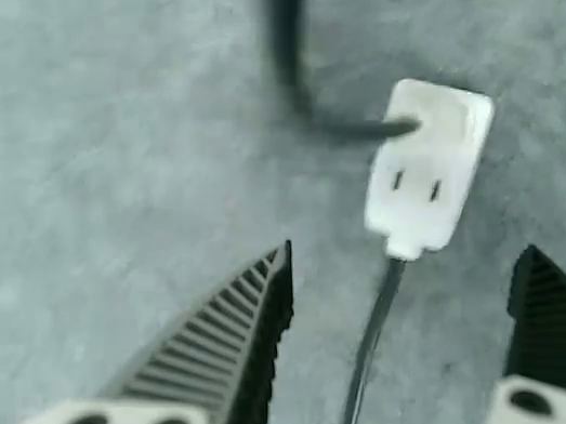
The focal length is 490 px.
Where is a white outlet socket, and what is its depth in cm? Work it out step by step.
Pixel: (428, 173)
Endpoints: (401, 258), (446, 87)
Size in the image = sqrt((446 - 401)^2 + (258 - 87)^2) = 177 px
Actual size ≈ 5.7 cm
Depth = focal length * actual size / size in the image = 490 * 5.7 / 177 = 15.8 cm
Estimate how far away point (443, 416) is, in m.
0.173
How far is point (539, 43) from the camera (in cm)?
15.6
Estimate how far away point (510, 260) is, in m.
0.162
